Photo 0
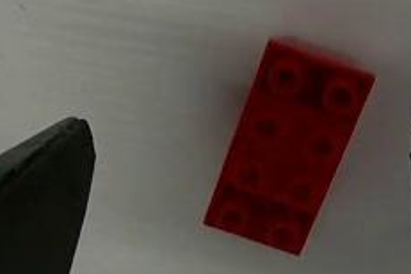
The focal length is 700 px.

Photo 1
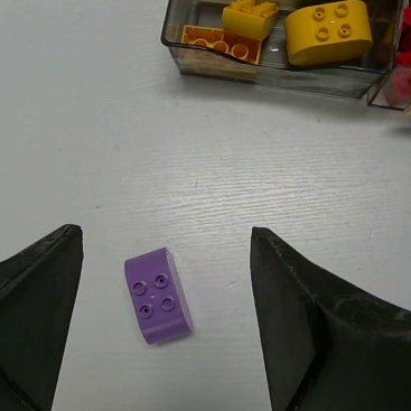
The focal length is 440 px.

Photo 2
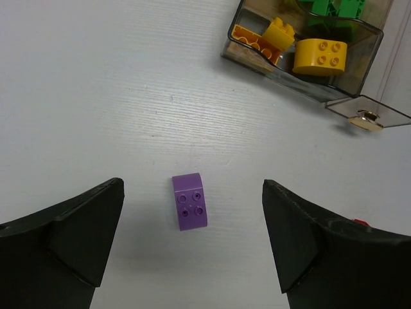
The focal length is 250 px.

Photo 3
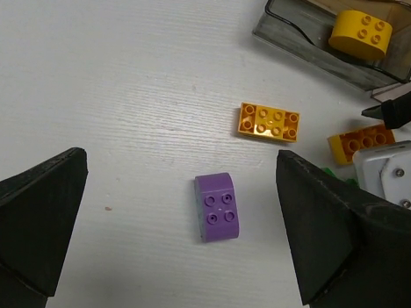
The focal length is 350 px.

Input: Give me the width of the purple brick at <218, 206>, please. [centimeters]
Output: To fit around the purple brick at <218, 206>, the fingers should spread 3.5 centimetres.
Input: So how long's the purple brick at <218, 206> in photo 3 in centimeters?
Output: The actual length of the purple brick at <218, 206> in photo 3 is close to 6.0 centimetres.
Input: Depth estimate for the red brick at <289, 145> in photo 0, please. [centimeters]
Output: The camera depth at the red brick at <289, 145> in photo 0 is 19.7 centimetres.
